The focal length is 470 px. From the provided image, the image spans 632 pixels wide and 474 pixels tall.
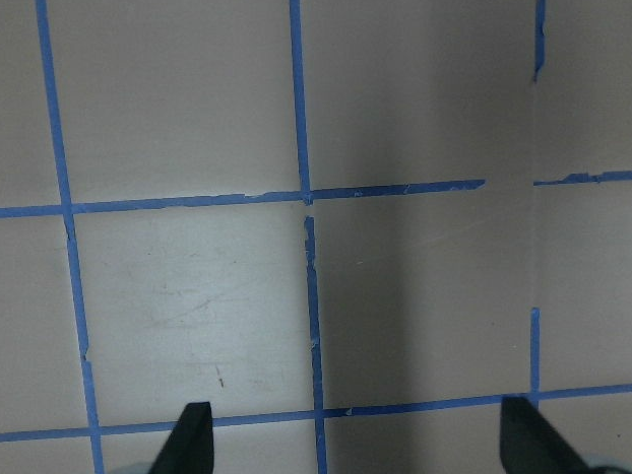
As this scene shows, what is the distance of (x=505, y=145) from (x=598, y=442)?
0.36 m

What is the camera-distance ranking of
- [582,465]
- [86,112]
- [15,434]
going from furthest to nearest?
[15,434] → [86,112] → [582,465]

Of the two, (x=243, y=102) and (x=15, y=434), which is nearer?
(x=243, y=102)

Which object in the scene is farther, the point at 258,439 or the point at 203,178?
the point at 258,439

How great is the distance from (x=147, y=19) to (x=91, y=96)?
9.3 cm

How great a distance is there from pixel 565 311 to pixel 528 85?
246 mm

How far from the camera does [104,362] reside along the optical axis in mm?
499

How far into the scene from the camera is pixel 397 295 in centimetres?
50.5

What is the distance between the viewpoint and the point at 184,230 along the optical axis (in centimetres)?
48.5

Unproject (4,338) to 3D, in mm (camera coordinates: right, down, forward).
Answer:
(-325, 106, 490)

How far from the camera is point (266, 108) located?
47.4cm

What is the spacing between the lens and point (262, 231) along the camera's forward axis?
0.49m

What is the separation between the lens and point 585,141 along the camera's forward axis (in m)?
0.49

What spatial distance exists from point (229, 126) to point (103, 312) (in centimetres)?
23.4

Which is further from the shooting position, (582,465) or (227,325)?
(227,325)

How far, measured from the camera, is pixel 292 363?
1.670 ft

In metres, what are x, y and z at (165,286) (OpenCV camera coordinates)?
(-0.157, 0.052, 0.492)

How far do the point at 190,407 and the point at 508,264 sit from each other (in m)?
0.44

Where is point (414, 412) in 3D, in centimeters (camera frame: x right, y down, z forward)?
(10.9, 19.6, 52.3)

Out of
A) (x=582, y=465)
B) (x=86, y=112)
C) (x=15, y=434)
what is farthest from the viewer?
(x=15, y=434)

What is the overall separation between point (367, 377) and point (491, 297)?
0.525 ft

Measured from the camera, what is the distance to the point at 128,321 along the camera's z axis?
49.4 cm

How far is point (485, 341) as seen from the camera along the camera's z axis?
517 millimetres
